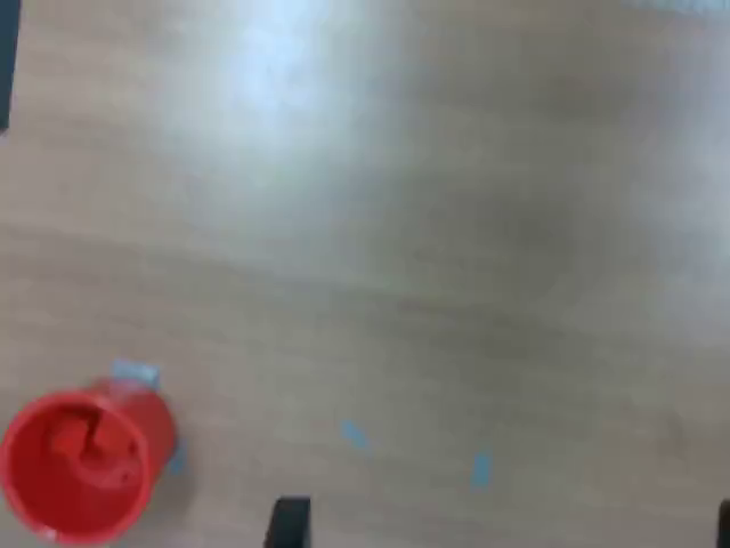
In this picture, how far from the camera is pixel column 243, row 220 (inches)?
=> about 18.9in
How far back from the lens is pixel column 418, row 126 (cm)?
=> about 47.0cm
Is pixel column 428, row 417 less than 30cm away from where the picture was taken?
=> no
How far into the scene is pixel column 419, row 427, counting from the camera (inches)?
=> about 19.3in
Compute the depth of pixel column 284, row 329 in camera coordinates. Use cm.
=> about 48.7cm
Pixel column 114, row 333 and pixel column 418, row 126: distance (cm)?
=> about 25.5cm
